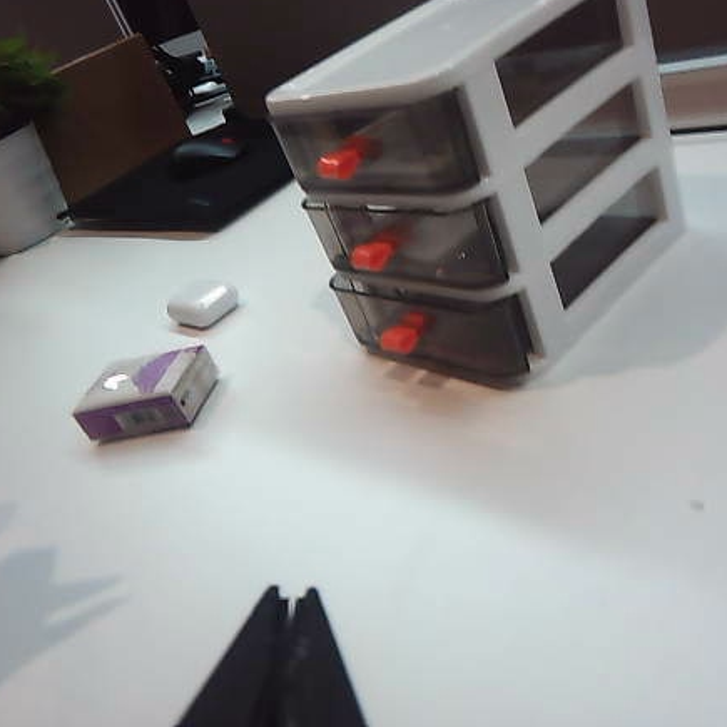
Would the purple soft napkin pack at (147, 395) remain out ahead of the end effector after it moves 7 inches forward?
Yes

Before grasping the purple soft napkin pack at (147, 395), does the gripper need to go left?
Yes

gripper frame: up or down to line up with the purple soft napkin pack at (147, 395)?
Down

